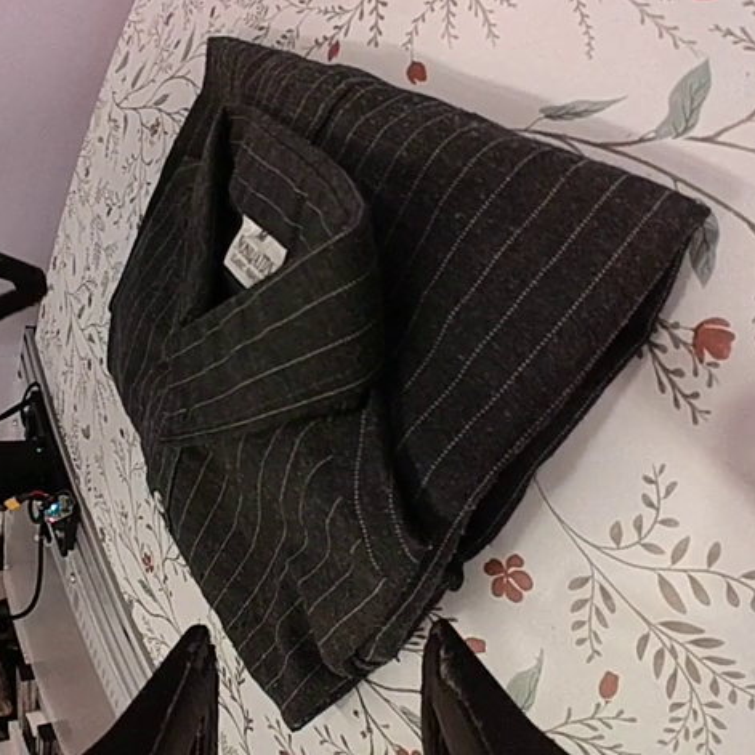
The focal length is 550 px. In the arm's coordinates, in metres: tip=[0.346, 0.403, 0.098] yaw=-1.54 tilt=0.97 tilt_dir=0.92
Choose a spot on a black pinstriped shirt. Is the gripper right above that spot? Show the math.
Black pinstriped shirt: at (348, 417)
Going straight down, the gripper lands at: (532, 554)
Error right in the image ≈ -0.026 m
Error up in the image ≈ 0.044 m
Image right, in the arm's axes = (cos(yaw), sin(yaw)) = (cos(-1.54), sin(-1.54)) = (0.031, -1.000)
Image up, in the arm's axes = (-sin(yaw), cos(yaw)) = (1.000, 0.031)
Move = error right × image right + error up × image up = -0.026 × (0.031, -1.000) + 0.044 × (1.000, 0.031) = (0.043, 0.027) m
New position = tip + move = (0.346, 0.403) + (0.043, 0.027) = (0.389, 0.430) m
Length of the move = √(0.043² + 0.027²) = 0.051 m
Lined up (within 0.02 m)? 0.051 ≥ 0.02, so no
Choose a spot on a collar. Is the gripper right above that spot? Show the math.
Collar: at (287, 350)
Going straight down, the gripper lands at: (532, 554)
Error right in the image ≈ -0.039 m
Error up in the image ≈ 0.062 m
Image right, in the arm's axes = (cos(yaw), sin(yaw)) = (cos(-1.54), sin(-1.54)) = (0.031, -1.000)
Image up, in the arm's axes = (-sin(yaw), cos(yaw)) = (1.000, 0.031)
Move = error right × image right + error up × image up = -0.039 × (0.031, -1.000) + 0.062 × (1.000, 0.031) = (0.061, 0.041) m
New position = tip + move = (0.346, 0.403) + (0.061, 0.041) = (0.407, 0.444) m
Length of the move = √(0.061² + 0.041²) = 0.073 m
Lined up (within 0.02 m)? 0.073 ≥ 0.02, so no
